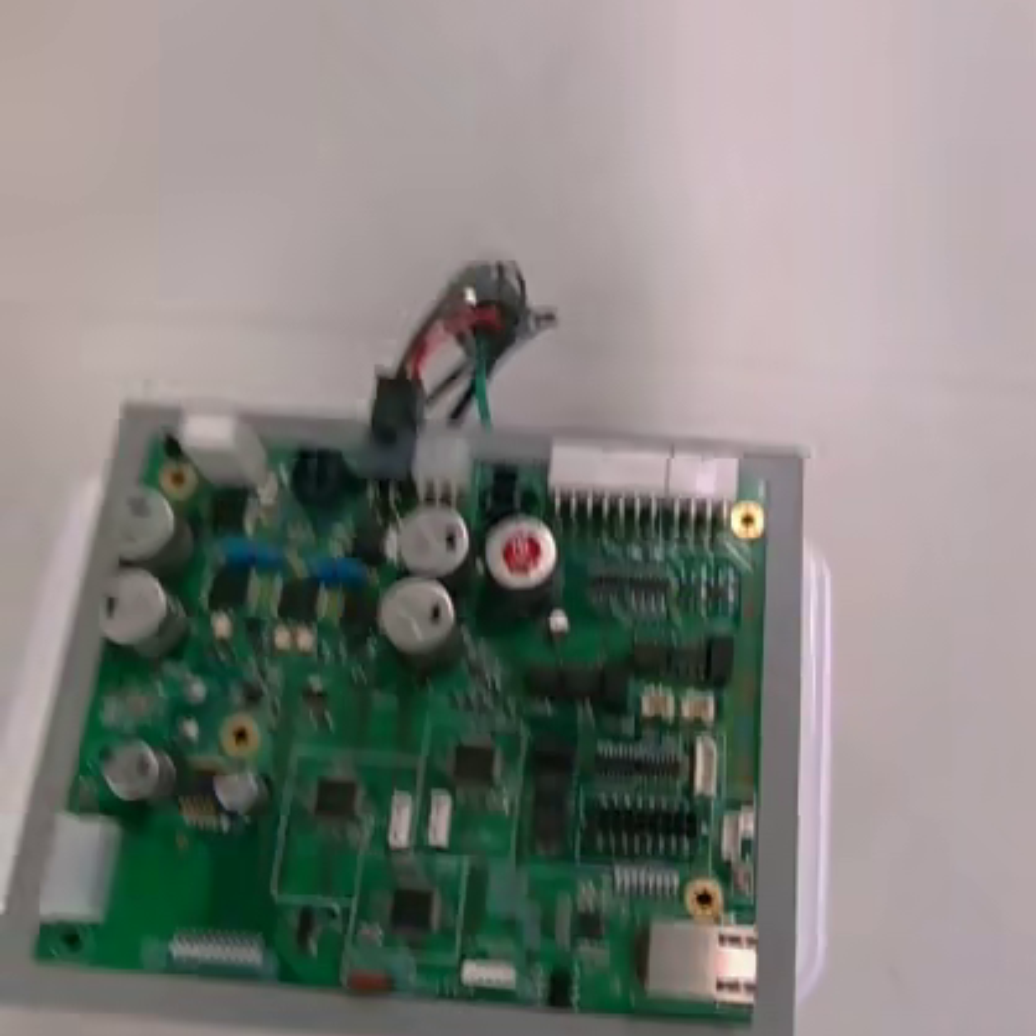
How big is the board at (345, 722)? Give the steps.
Real span ~ 17.2 cm
Edges: (91, 705), (759, 751)
Span in the image = sqrt((759 - 91)**2 + (751 - 705)**2) = 670 px
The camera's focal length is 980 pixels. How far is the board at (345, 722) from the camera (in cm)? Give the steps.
Depth = focal length * real span / span in the image = 980 * 17.2 / 670 = 25.2 cm
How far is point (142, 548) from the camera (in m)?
0.25
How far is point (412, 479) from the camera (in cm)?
26.1
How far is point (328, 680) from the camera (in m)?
0.25
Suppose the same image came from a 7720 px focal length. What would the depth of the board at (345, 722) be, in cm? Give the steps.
Depth = focal length * real span / span in the image = 7720 * 17.2 / 670 = 198.2 cm
